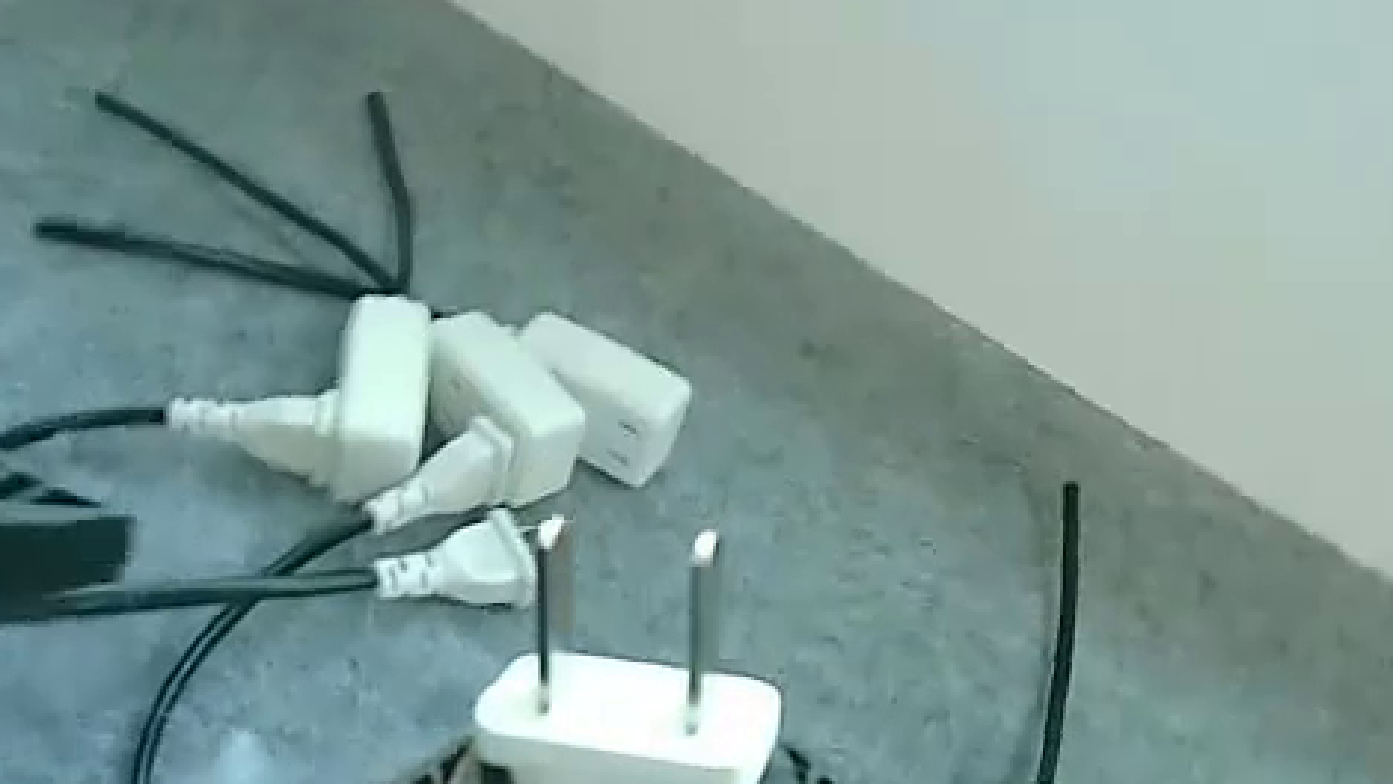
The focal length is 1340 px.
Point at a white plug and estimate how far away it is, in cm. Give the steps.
Position in the image: (485, 372)
Endpoints: (431, 332), (570, 483)
Apparent size = √((570 − 431)² + (483 − 332)²) = 205 px
Physical size ≈ 5.2 cm
Distance from the camera = focal length × physical size / apparent size = 1340 × 5.2 / 205 = 34.0 cm
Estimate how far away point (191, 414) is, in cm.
31.2
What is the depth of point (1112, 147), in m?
0.433
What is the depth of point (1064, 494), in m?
0.411
